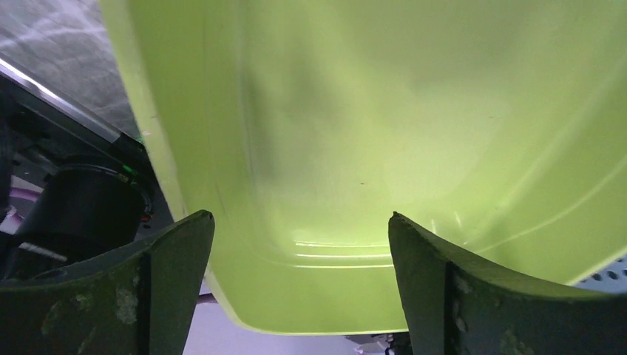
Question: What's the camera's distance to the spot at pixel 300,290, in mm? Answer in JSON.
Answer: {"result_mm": 327}

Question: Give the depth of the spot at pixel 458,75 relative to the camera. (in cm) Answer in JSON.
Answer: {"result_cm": 19.6}

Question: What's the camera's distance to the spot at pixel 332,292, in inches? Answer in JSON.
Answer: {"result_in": 13.0}

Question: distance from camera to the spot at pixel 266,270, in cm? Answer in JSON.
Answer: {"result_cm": 31.7}

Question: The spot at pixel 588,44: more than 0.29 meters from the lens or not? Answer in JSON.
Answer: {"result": false}

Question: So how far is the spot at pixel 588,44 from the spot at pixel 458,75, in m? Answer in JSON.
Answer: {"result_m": 0.075}

